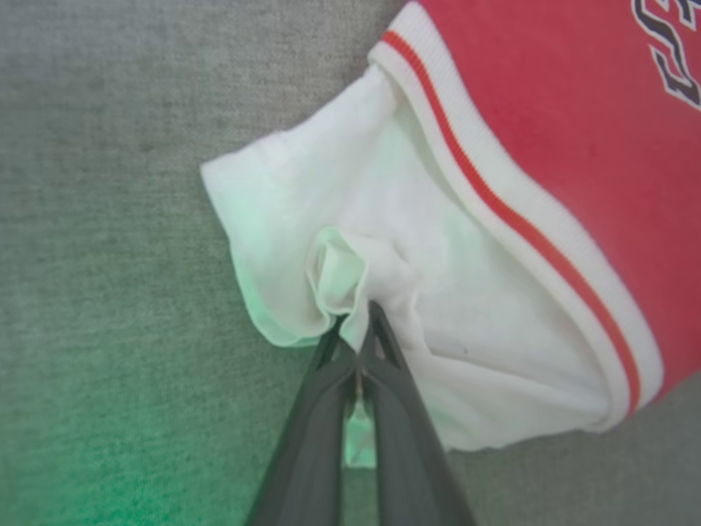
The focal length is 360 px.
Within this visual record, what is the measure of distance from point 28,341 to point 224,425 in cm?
4.5

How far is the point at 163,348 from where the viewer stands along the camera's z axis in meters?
0.081

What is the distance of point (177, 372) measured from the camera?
0.268ft

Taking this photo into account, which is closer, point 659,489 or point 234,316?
point 234,316

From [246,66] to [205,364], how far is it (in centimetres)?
7.0

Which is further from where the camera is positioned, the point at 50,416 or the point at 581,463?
the point at 581,463

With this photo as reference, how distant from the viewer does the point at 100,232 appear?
0.078 metres

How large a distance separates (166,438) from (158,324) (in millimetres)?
26

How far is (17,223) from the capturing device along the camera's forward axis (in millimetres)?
75

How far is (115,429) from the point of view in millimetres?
79

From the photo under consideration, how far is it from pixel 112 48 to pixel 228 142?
0.033 meters

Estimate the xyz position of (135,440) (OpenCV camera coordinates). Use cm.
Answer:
(-4.7, 3.9, 8.0)

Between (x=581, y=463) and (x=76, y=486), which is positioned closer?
(x=76, y=486)

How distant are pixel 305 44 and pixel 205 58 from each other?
0.024 meters

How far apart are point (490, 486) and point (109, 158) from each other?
128mm

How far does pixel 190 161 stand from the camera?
82 mm

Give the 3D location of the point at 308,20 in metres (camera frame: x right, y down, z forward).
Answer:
(-0.011, -0.061, 0.088)

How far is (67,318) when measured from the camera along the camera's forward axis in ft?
0.252

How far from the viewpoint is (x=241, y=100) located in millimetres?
84

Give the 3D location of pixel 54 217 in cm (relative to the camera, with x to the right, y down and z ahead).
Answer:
(-6.3, -1.0, 7.6)

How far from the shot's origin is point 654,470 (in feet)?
0.377
